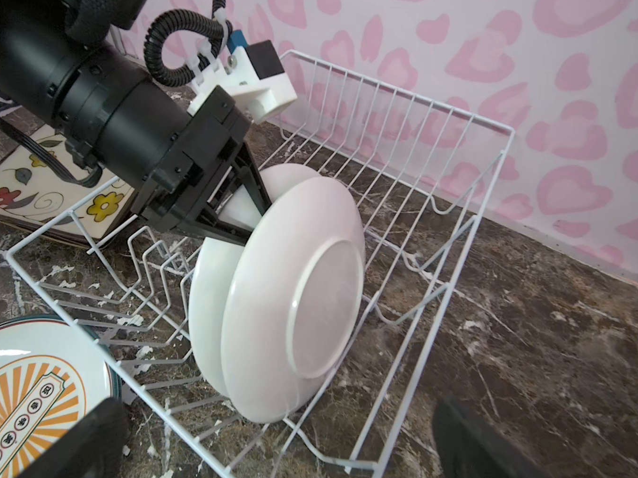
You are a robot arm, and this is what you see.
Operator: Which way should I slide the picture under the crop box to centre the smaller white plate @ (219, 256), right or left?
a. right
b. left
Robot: a.
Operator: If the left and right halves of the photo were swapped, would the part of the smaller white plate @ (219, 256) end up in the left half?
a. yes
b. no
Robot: b.
